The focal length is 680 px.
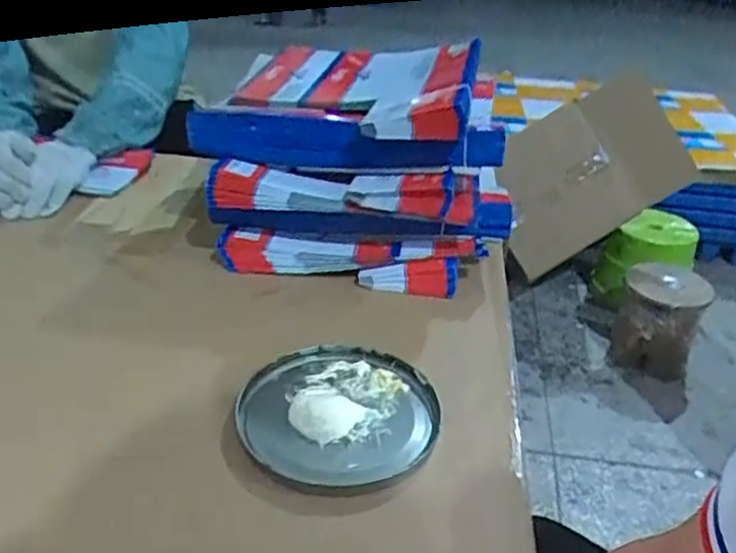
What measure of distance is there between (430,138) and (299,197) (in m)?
0.15

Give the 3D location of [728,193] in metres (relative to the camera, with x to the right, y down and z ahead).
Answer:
(1.147, -0.264, 2.158)

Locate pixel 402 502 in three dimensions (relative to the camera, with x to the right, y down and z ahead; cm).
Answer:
(2.5, 16.8, 50.2)

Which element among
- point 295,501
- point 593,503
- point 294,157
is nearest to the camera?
point 295,501

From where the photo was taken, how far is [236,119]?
747mm

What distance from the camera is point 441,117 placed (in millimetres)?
676

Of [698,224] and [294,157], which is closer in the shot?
[294,157]

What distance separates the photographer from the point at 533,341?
1984mm

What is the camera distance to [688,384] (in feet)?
5.75

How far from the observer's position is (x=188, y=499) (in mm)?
474

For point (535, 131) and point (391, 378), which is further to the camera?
point (535, 131)

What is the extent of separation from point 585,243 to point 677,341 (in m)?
0.36

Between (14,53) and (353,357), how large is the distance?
30.85 inches

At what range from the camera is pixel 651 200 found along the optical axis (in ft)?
6.54

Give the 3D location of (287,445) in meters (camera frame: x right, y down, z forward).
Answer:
(-0.064, 0.134, 0.536)

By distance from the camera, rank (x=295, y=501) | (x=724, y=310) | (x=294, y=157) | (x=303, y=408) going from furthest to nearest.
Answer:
(x=724, y=310) > (x=294, y=157) > (x=303, y=408) > (x=295, y=501)

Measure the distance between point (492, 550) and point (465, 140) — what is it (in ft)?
1.31

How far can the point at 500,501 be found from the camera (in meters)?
0.52

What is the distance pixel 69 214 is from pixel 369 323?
39.4cm

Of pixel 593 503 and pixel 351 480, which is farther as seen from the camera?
pixel 593 503

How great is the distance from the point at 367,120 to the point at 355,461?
1.175 ft

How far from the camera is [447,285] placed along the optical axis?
746 mm

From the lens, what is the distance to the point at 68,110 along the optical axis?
1.03 metres
